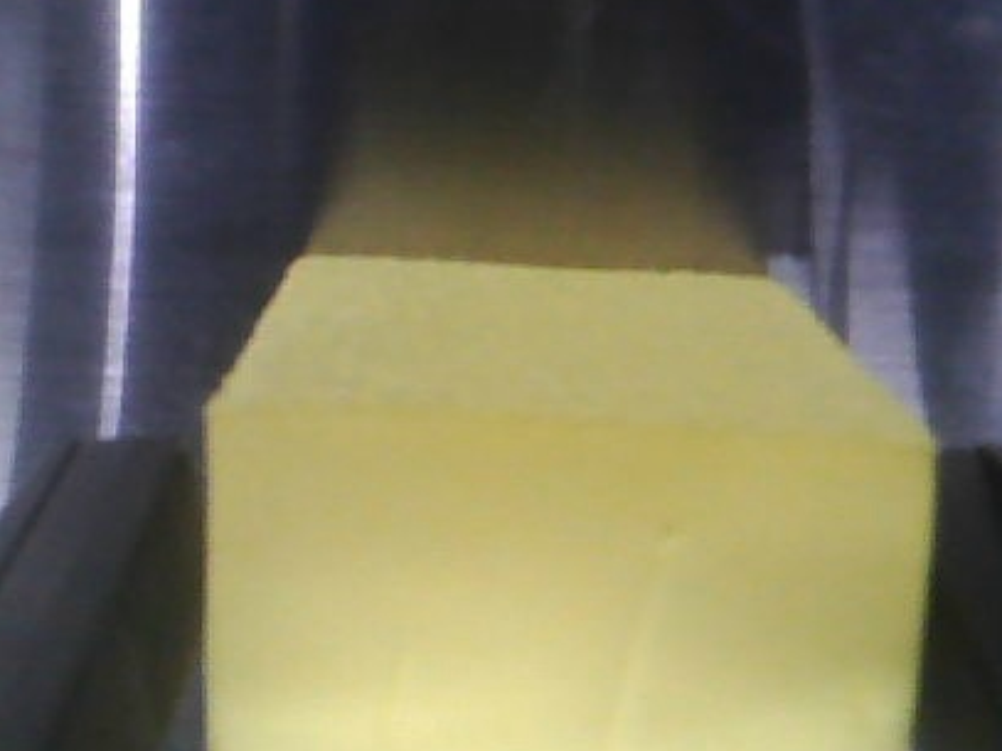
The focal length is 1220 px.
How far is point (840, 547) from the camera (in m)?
0.091
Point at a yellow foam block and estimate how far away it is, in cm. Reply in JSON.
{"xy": [572, 540], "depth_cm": 9.2}
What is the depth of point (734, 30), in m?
0.142
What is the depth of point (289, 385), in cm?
9.5
